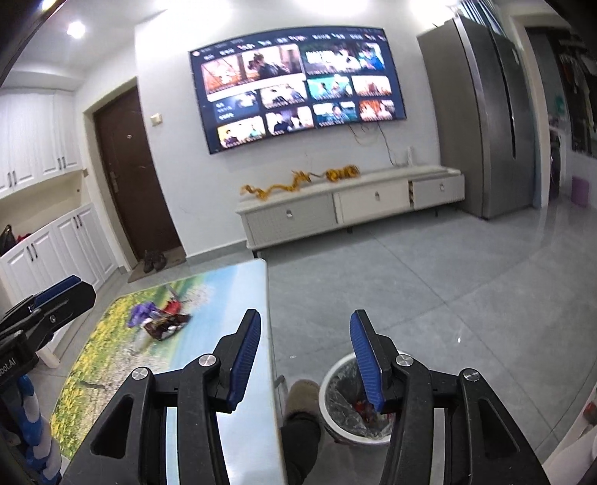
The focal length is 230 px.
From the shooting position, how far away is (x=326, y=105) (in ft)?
4.84

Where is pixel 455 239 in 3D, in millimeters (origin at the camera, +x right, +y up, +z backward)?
(1072, 35, -1345)

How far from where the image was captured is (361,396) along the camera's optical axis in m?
0.48

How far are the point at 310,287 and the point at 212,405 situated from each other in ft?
3.99

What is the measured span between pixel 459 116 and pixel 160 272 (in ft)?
9.73

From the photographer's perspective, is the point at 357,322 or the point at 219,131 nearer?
the point at 357,322

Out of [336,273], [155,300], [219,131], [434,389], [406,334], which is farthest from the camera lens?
[219,131]

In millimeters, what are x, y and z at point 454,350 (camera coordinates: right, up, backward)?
(581, -394, -659)

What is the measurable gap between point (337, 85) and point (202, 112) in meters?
0.98

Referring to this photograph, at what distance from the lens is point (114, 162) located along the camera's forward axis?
1929 millimetres

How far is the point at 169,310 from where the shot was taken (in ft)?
1.55

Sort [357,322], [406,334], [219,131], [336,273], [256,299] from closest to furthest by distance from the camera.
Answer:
[357,322], [256,299], [406,334], [336,273], [219,131]

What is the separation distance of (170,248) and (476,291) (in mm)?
2815

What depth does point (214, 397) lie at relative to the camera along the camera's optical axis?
0.197 ft

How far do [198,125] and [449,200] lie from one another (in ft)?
6.70

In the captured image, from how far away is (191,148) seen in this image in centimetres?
152.9

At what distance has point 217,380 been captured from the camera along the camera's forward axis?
6.8 cm

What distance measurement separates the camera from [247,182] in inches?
66.89

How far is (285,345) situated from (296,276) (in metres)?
0.52

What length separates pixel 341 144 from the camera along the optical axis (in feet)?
5.51

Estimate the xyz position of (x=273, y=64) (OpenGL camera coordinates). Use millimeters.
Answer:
(-185, 1269, -1307)

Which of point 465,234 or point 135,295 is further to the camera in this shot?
point 465,234

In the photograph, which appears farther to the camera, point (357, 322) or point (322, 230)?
point (322, 230)
